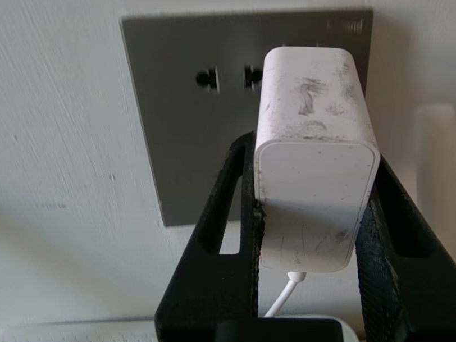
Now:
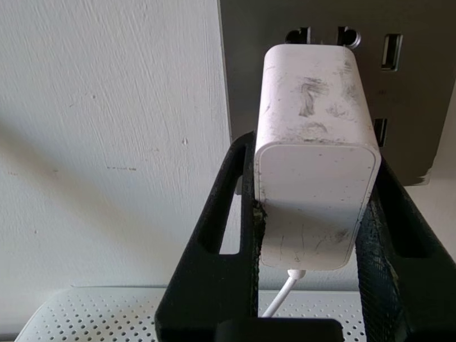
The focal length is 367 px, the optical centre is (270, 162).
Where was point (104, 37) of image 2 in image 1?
[20, 81]
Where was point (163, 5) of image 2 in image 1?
[77, 50]
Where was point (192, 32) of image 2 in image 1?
[108, 75]
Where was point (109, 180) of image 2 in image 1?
[38, 218]
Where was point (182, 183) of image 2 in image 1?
[113, 218]
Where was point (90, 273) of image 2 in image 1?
[27, 311]
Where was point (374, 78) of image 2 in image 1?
hidden
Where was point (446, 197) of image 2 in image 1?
hidden
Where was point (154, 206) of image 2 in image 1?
[87, 241]
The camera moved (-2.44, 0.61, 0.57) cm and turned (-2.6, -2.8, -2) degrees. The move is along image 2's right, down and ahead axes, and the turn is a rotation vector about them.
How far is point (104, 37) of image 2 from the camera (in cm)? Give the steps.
Same point in image 1: (20, 81)
Lens distortion: small
Without the rotation = (20, 81) rotated by (2.6, 2.8, 2) degrees = (46, 58)
Parallax in x = 46 - 104 = -58 px
Pixels from centre = 46 - 270 = -224 px
Depth = (focal length * move right - pixels from centre * move ahead) / parallax = (367 * (-2.44) - (-224) * 0.57) / (-58) = (-895.48 - (-127.68)) / (-58) = -767.8 / (-58) = 13.2 cm
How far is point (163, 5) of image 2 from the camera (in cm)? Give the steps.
Same point in image 1: (77, 50)
Lens distortion: small
Without the rotation = (77, 50) rotated by (2.6, 2.8, 2) degrees = (101, 28)
Parallax in x = 101 - 163 = -62 px
Pixels from centre = 101 - 270 = -169 px
Depth = (focal length * move right - pixels from centre * move ahead) / parallax = (367 * (-2.44) - (-169) * 0.57) / (-62) = (-895.48 - (-96.33)) / (-62) = -799.15 / (-62) = 12.9 cm
